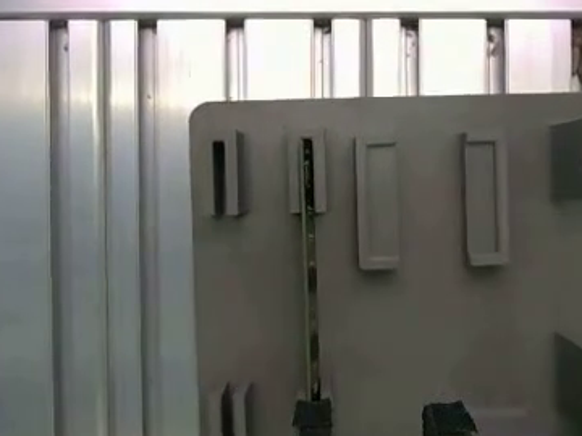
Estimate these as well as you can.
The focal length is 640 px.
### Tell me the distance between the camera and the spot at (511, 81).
Its depth is about 28.4 centimetres.

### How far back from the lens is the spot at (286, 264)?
I'd say 28.6 centimetres.

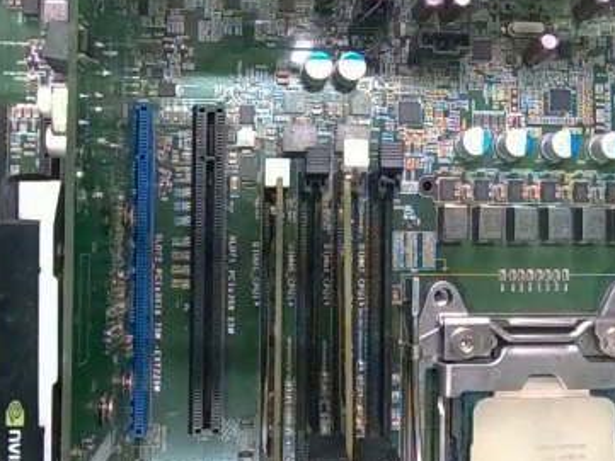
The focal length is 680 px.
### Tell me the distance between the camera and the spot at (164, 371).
Its depth is about 19.1 centimetres.

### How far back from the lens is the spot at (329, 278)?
I'd say 19.0 centimetres.

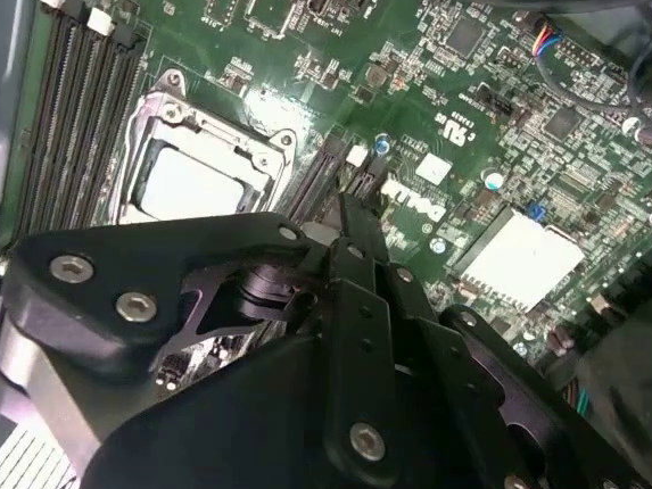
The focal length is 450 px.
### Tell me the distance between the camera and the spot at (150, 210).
Its depth is about 22.4 centimetres.

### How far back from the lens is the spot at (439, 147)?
I'd say 20.6 centimetres.

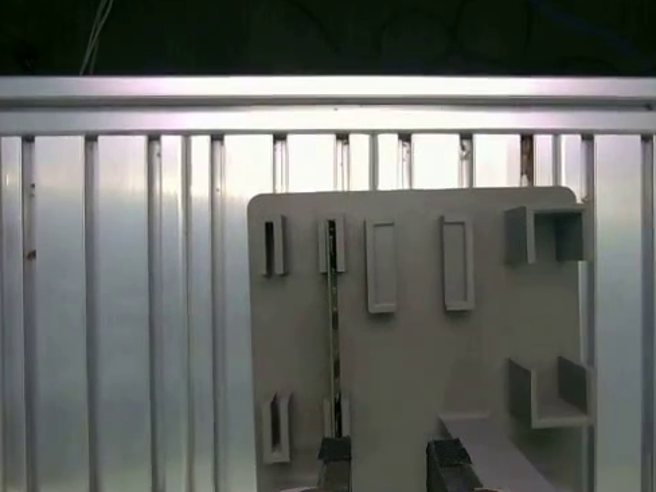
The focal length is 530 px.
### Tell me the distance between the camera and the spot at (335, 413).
Its depth is about 31.3 centimetres.

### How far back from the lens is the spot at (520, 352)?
I'd say 32.7 centimetres.

